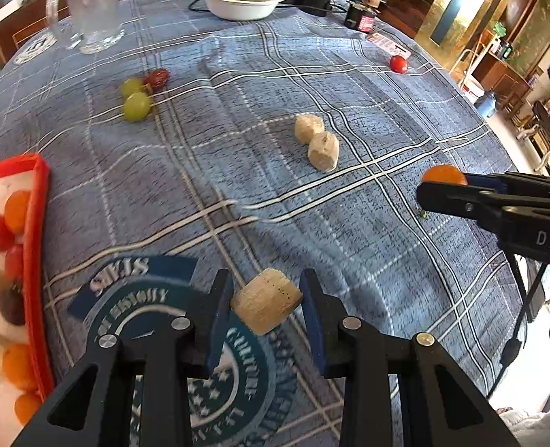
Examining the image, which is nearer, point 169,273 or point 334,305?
point 334,305

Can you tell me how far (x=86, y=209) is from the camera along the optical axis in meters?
0.151

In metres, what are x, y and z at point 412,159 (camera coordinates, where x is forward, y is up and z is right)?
(0.228, 0.065, 0.145)

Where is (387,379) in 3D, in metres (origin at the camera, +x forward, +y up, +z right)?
(0.053, -0.042, 0.031)

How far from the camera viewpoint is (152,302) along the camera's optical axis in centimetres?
13.7

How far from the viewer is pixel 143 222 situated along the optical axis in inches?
6.16

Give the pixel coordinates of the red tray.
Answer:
(37, 229)

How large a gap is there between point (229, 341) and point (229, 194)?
3.95 inches

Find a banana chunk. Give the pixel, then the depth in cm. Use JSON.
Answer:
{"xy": [267, 305], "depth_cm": 10.5}

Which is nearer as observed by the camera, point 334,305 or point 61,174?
point 334,305

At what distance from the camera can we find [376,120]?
24.3 cm

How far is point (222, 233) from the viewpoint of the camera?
0.163 m

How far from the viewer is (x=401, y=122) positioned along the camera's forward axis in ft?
0.821

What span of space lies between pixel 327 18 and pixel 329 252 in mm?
479

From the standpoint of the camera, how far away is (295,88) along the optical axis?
23.5 centimetres

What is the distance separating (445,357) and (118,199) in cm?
20.9

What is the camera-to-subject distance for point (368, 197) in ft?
0.660

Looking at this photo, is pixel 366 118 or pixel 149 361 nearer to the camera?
pixel 149 361
